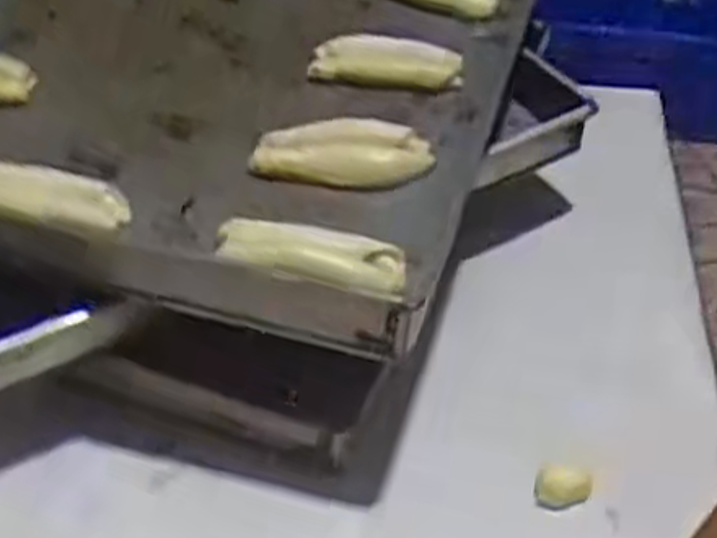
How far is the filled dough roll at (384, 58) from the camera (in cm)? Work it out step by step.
Edges: (312, 54), (462, 68)
Real span ≈ 10.3 cm
Span in the image = √((462 − 312)² + (68 − 54)²) = 151 px
Focal length ≈ 1120 px
Depth = focal length × real span ÷ span in the image = 1120 × 10.3 ÷ 151 = 76.4 cm
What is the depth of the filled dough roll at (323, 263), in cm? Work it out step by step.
Edges: (218, 230), (406, 275)
Real span ≈ 10.6 cm
Span in the image = √((406 − 218)² + (275 − 230)²) = 193 px
Depth = focal length × real span ÷ span in the image = 1120 × 10.6 ÷ 193 = 61.5 cm
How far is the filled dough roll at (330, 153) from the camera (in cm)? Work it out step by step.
Edges: (249, 157), (435, 157)
Real span ≈ 11.5 cm
Span in the image = 435 − 249 = 186 px
Depth = focal length × real span ÷ span in the image = 1120 × 11.5 ÷ 186 = 69.2 cm
